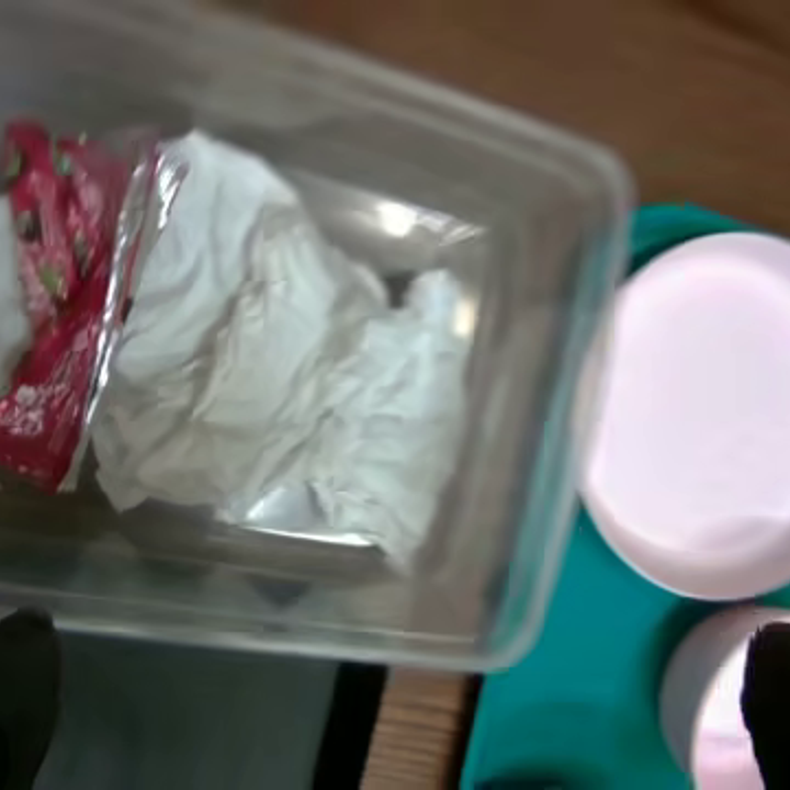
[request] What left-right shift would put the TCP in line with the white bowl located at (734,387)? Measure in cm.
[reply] Right 17.4 cm.
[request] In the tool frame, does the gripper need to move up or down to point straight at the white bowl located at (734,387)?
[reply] Down.
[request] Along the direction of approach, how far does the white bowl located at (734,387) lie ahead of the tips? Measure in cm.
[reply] 27.1 cm.
